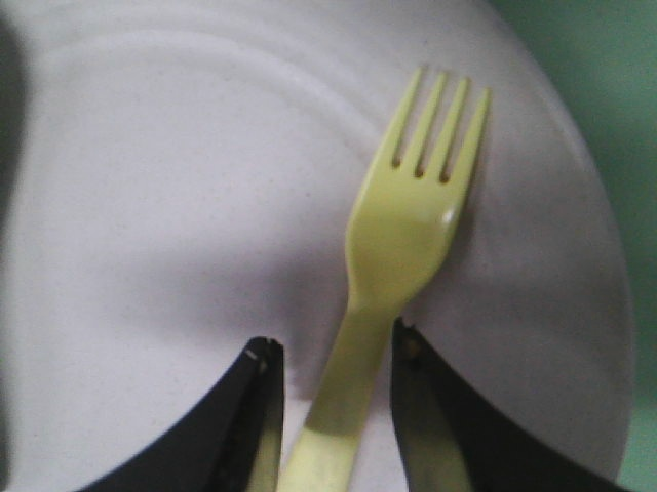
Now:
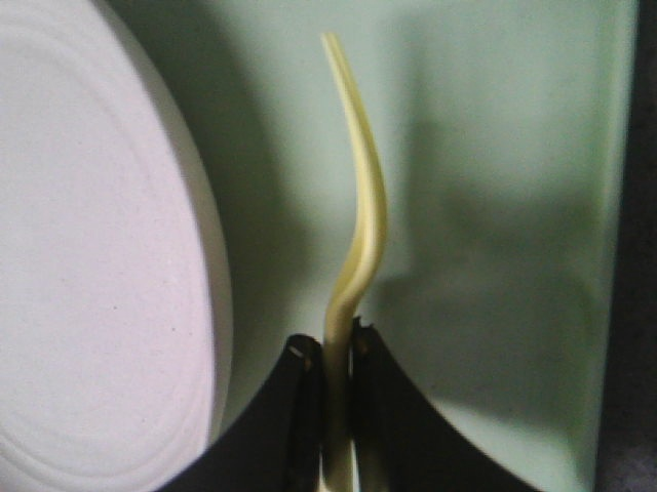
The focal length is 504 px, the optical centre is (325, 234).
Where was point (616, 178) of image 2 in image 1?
out of view
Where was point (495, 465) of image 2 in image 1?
on the gripper
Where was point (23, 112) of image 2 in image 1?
[210, 145]
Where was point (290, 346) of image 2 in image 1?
on the gripper
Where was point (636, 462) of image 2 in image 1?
out of view
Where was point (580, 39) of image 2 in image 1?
out of view
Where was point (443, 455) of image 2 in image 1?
on the gripper
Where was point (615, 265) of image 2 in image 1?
out of view
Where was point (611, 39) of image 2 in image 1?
out of view
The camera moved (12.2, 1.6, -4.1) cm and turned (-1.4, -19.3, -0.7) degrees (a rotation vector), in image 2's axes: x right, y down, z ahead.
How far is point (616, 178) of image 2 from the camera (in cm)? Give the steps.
Match in image 1: out of view, so can't triangulate
Depth ~ 10.6 cm
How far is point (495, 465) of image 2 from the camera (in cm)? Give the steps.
Match in image 1: it moves with the camera, so can't triangulate
Depth ~ 6.5 cm
